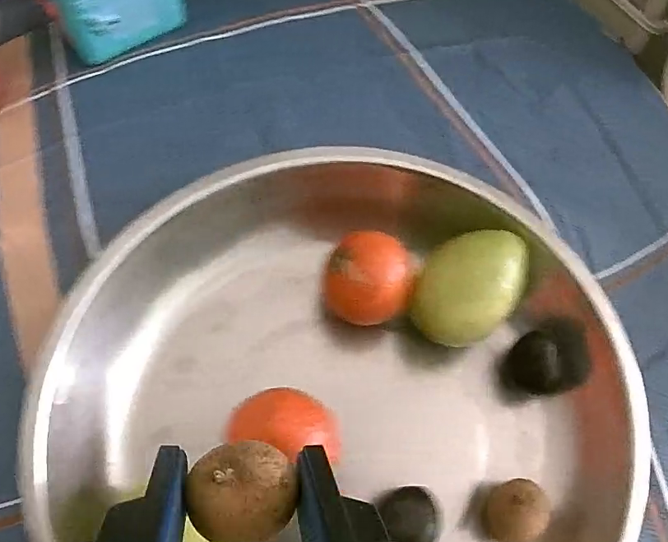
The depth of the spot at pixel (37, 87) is 25.5 centimetres.
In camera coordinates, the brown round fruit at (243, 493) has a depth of 10.1 centimetres.
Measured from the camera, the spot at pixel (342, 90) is 26.2 centimetres away.
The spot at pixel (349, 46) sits 28.0 centimetres from the camera.
